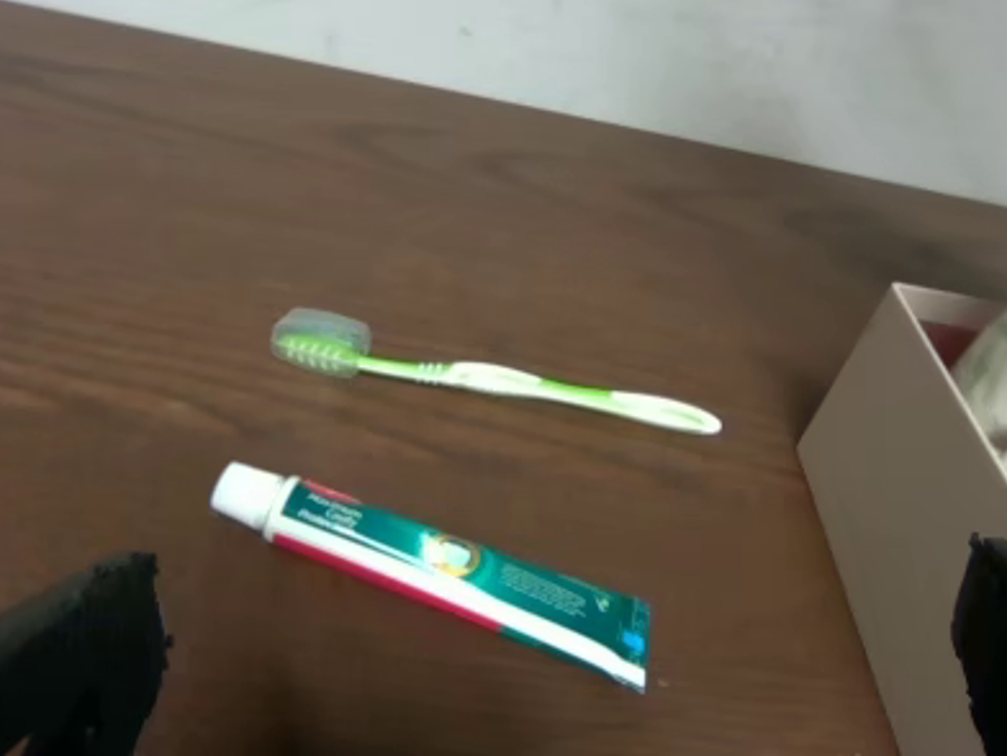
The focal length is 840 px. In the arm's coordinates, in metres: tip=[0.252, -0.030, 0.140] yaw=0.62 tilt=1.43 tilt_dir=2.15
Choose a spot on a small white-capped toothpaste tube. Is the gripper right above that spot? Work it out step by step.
Small white-capped toothpaste tube: pixel (584, 623)
Spot straight below the gripper: below the picture
Error right in the picture ~ 0.051 m
Error up in the picture ~ 0.096 m
Picture right, in the arm's axes = (cos(yaw), sin(yaw)) = (cos(0.62), sin(0.62)) = (0.814, 0.581)
Picture up, in the arm's axes = (-sin(yaw), cos(yaw)) = (-0.581, 0.814)
Move = error right * picture right + error up * picture up = 0.051 * (0.814, 0.581) + 0.096 * (-0.581, 0.814) = (-0.014, 0.108) m
Goal = tip + move = (0.252, -0.030) + (-0.014, 0.108) = (0.238, 0.078) m
Length of the move = sqrt((-0.014)**2 + 0.108**2) = 0.109 m
Lined up (within 0.02 m)? 0.109 >= 0.02, so no
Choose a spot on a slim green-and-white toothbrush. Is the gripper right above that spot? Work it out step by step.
Slim green-and-white toothbrush: pixel (322, 340)
Spot straight below the gripper: below the picture
Error right in the picture ~ -0.054 m
Error up in the picture ~ 0.205 m
Picture right, in the arm's axes = (cos(yaw), sin(yaw)) = (cos(0.62), sin(0.62)) = (0.814, 0.581)
Picture up, in the arm's axes = (-sin(yaw), cos(yaw)) = (-0.581, 0.814)
Move = error right * picture right + error up * picture up = -0.054 * (0.814, 0.581) + 0.205 * (-0.581, 0.814) = (-0.163, 0.135) m
Goal = tip + move = (0.252, -0.030) + (-0.163, 0.135) = (0.089, 0.105) m
Length of the move = sqrt((-0.163)**2 + 0.135**2) = 0.212 m
Lined up (within 0.02 m)? 0.212 >= 0.02, so no
